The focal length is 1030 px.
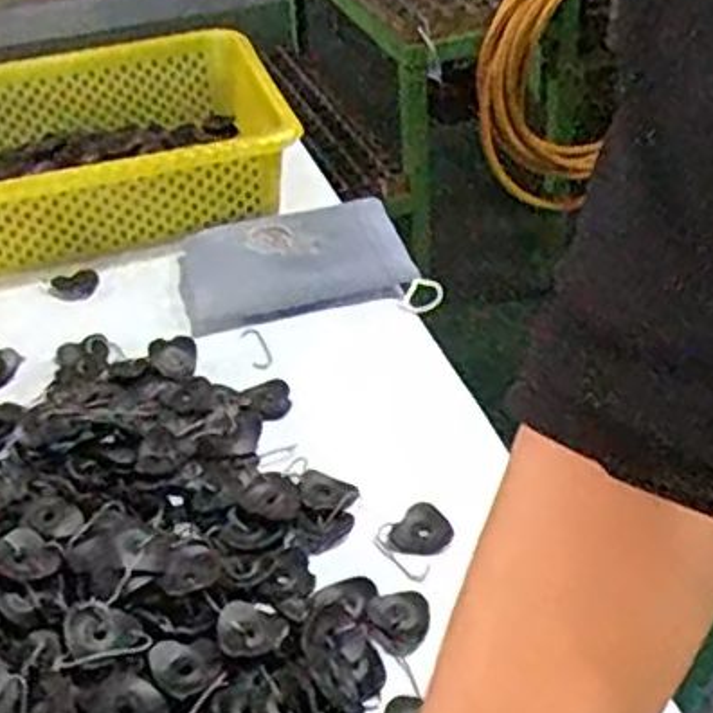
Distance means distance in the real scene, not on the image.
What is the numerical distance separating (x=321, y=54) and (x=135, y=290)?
1466 millimetres

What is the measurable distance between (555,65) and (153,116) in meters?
0.810

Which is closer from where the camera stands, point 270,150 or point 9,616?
point 9,616

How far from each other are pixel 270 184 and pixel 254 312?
0.475ft

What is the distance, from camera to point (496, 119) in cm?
160.5

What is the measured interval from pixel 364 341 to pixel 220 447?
159 mm

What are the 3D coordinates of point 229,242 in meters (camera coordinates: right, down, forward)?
(-0.103, -0.093, 0.840)

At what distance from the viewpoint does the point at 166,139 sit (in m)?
1.026

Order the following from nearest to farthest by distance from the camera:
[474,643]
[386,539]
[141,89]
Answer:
[474,643] → [386,539] → [141,89]

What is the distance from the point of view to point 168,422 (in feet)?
2.202

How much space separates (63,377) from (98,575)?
21.9 centimetres

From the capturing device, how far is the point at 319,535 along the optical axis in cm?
59.9

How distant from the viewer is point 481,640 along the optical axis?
0.303 metres

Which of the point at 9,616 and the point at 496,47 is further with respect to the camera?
the point at 496,47

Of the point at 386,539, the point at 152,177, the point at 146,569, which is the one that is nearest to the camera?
the point at 146,569

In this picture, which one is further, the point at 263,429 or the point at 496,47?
the point at 496,47

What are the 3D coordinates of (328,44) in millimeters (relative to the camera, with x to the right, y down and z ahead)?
(-59, -667, 2205)

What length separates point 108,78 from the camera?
1018 millimetres

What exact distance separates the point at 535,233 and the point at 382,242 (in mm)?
928

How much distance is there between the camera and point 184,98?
104.0 cm

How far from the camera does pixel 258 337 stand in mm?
758

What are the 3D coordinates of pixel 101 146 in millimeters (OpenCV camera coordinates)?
(-247, -203, 1005)

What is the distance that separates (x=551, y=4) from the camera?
4.970 ft
